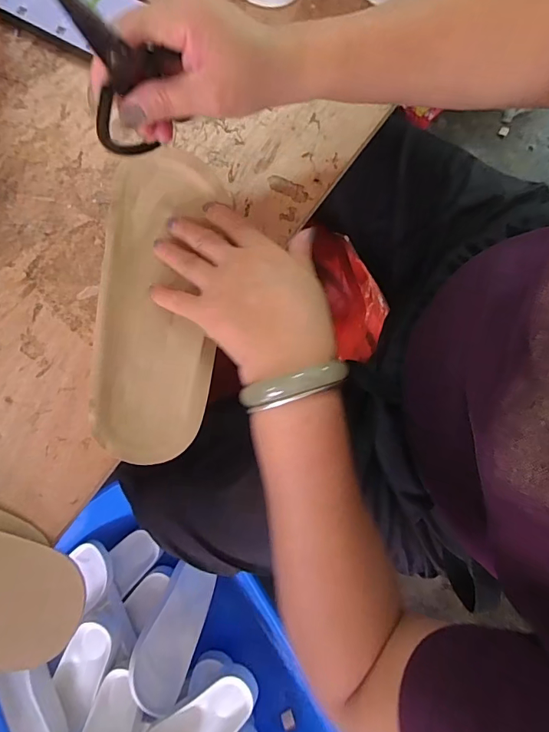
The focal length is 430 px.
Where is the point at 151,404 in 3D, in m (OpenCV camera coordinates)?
(-0.091, 0.029, 0.316)

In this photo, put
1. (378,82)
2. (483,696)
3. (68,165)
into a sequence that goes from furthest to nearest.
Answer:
1. (68,165)
2. (378,82)
3. (483,696)

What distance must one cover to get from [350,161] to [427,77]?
9.3 cm

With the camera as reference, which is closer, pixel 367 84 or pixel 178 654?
pixel 367 84

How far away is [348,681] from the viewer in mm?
265

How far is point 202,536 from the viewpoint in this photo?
468 mm

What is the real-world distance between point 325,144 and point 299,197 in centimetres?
5.8

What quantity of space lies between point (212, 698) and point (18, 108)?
811 mm

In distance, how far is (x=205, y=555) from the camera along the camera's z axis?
1.581ft

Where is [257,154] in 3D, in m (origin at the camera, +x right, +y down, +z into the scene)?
(-0.016, -0.192, 0.387)

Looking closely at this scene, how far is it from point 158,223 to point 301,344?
0.586ft

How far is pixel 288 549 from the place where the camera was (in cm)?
27.6

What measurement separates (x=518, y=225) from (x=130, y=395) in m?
0.434

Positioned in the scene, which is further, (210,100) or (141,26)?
(210,100)

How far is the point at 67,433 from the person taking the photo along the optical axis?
0.342m

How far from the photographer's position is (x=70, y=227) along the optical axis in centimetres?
37.4

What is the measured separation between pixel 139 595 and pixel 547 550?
2.456ft

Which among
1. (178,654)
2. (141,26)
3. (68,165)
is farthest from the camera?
(178,654)

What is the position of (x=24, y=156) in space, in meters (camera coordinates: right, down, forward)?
(-0.226, -0.189, 0.386)

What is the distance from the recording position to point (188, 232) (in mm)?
332

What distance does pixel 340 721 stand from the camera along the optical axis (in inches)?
10.38

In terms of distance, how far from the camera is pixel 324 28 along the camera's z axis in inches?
11.04

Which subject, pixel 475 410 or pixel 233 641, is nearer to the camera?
pixel 475 410
